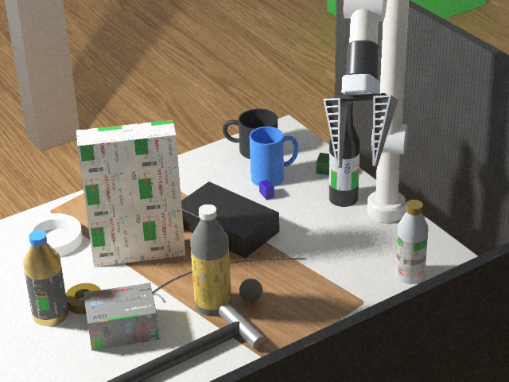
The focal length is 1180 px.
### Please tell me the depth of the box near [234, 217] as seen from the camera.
2.29m

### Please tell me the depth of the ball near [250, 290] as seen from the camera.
2.13m

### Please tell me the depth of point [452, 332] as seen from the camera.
1.93m

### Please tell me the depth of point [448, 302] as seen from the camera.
1.88m

